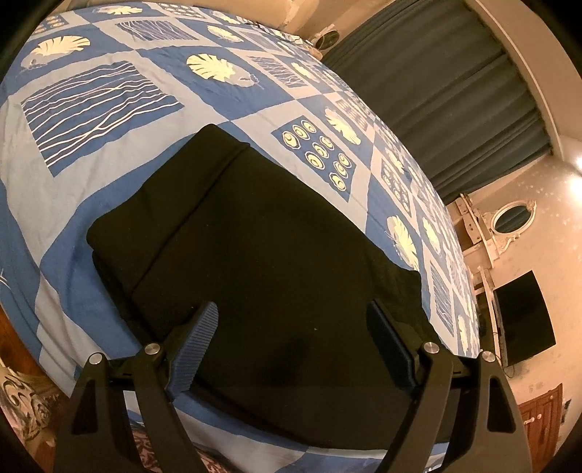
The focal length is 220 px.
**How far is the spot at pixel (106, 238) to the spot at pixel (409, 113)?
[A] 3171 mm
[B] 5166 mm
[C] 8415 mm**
A

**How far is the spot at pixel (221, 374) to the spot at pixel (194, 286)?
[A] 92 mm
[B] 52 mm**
B

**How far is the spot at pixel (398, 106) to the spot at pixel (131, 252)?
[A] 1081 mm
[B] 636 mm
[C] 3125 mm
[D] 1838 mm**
C

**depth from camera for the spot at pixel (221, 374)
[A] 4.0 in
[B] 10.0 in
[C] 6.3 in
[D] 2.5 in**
A

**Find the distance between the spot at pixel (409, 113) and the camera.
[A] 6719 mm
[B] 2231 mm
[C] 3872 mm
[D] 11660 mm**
B

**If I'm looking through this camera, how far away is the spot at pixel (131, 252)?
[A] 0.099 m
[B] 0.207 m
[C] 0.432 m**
A

